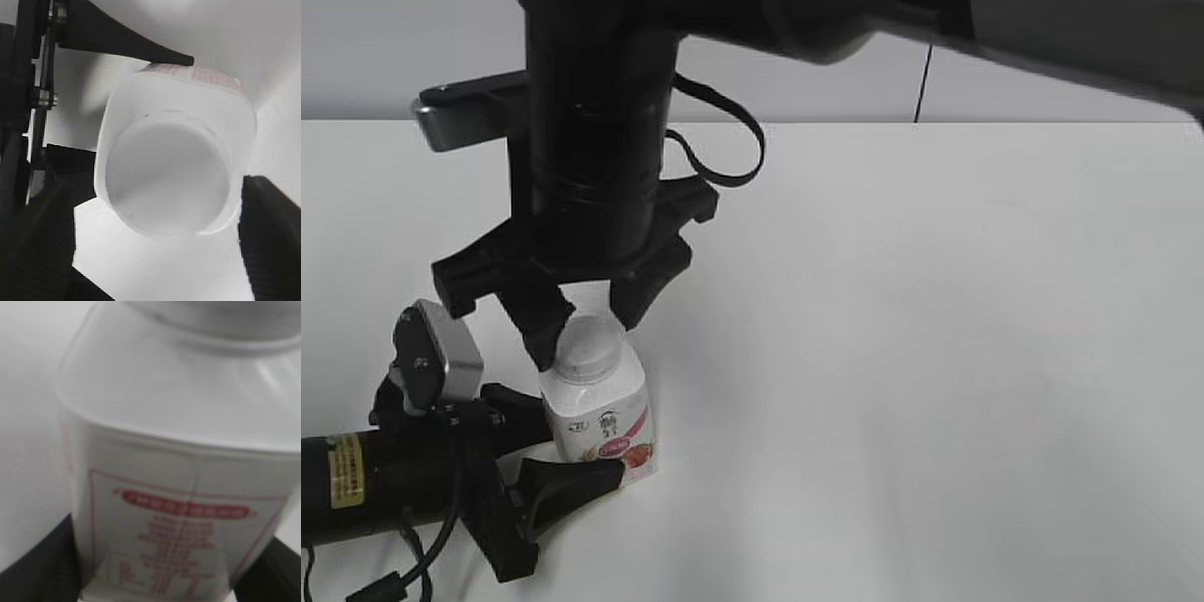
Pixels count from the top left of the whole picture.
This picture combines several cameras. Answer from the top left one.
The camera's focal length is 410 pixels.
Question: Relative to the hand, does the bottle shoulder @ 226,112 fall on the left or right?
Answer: right

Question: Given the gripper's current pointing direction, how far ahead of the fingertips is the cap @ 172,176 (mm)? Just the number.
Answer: 6

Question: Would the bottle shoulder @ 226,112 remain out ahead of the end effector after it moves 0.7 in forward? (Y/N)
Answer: Y.

